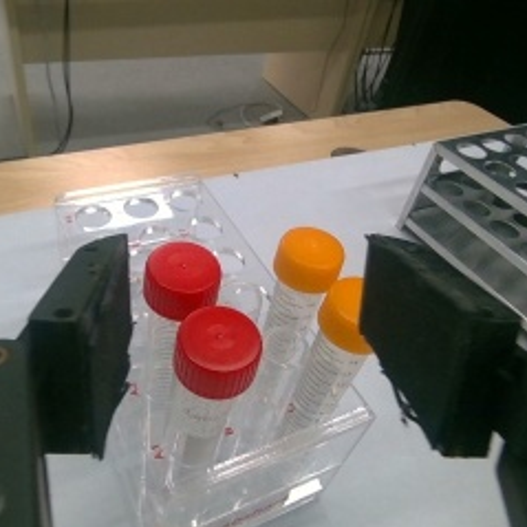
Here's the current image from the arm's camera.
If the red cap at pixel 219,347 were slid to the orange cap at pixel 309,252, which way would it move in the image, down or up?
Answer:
up
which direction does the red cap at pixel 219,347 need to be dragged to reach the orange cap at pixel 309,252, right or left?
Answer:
right
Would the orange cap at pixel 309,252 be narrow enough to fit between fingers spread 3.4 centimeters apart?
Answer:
yes
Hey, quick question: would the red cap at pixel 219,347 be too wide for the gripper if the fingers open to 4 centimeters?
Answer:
no
